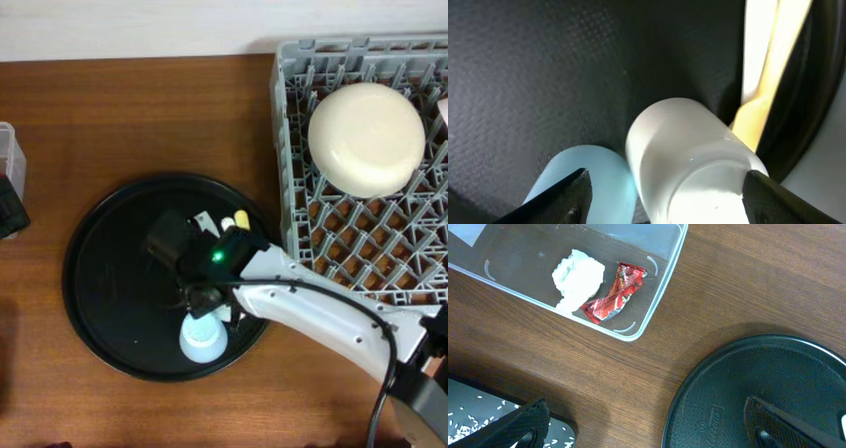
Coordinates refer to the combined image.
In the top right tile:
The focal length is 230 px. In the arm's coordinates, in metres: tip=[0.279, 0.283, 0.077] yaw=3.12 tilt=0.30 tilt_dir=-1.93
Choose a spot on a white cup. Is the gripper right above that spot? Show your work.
White cup: pixel (689, 161)
Going straight down, the gripper lands at: (666, 180)
Offset right in the image ≈ 0.009 m
Offset up in the image ≈ 0.009 m
Image right, in the arm's axes = (cos(yaw), sin(yaw)) = (cos(3.12), sin(3.12)) = (-1.000, 0.022)
Image up, in the arm's axes = (-sin(yaw), cos(yaw)) = (-0.022, -1.000)
Move = offset right · image right + offset up · image up = 0.009 · (-1.000, 0.022) + 0.009 · (-0.022, -1.000) = (-0.009, -0.009) m
Target = tip + move = (0.279, 0.283) + (-0.009, -0.009) = (0.270, 0.274) m
Length of the move = √((-0.009)² + (-0.009)²) = 0.013 m
Lined up (within 0.02 m)? 0.013 < 0.02, so yes
